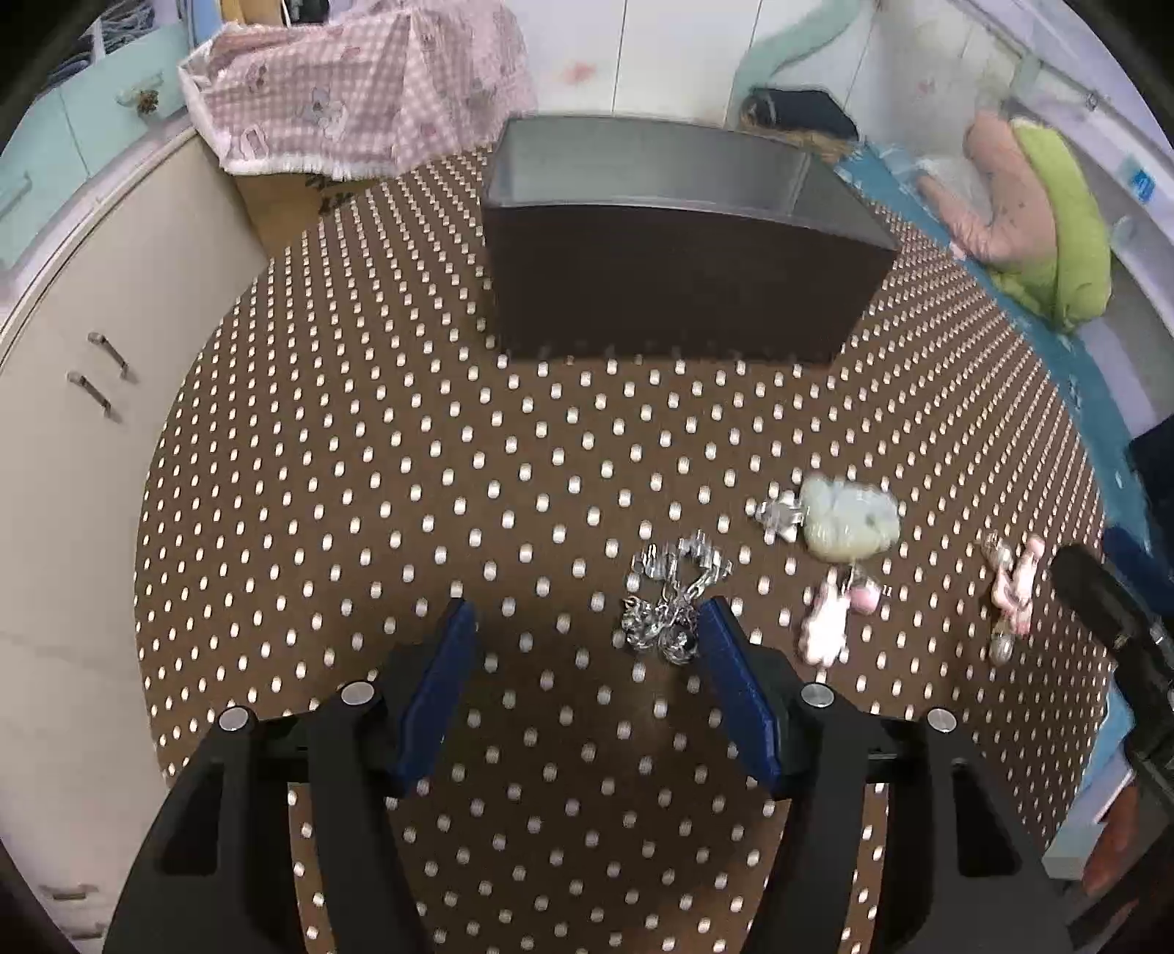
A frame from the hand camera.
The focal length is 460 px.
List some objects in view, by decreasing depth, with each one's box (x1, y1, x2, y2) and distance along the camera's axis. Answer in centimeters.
cardboard box: [234, 173, 379, 257]; 63.2 cm
silver chain bracelet: [620, 530, 732, 666]; 13.1 cm
dark brown box: [481, 115, 898, 363]; 12.0 cm

